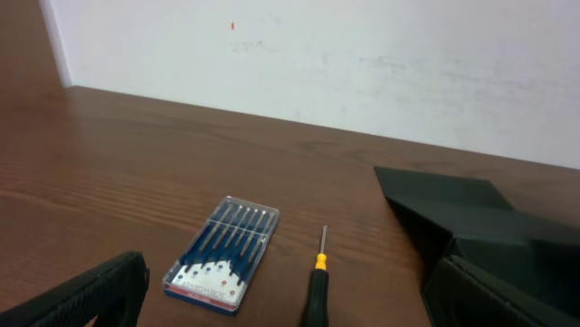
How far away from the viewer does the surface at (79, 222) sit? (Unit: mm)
326 mm.
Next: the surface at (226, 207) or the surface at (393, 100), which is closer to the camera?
The surface at (226, 207).
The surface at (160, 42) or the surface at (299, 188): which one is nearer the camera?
The surface at (299, 188).
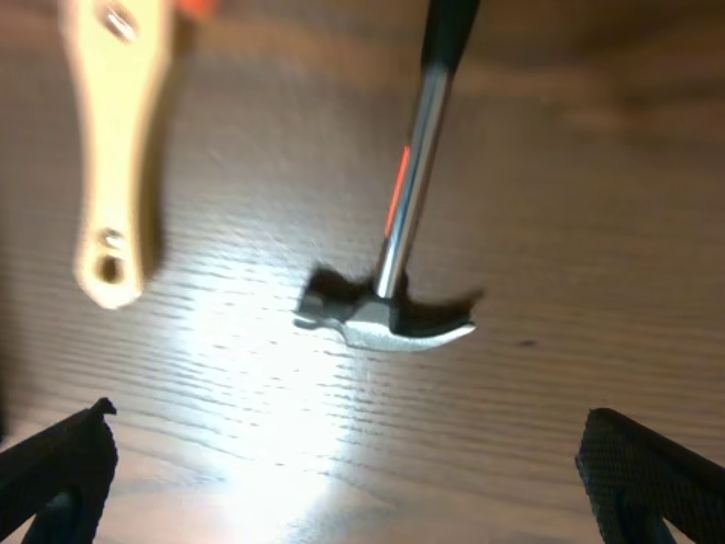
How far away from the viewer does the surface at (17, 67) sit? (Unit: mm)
177 mm.
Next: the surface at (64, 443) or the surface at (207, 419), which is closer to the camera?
The surface at (64, 443).
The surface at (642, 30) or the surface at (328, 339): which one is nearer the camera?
The surface at (642, 30).
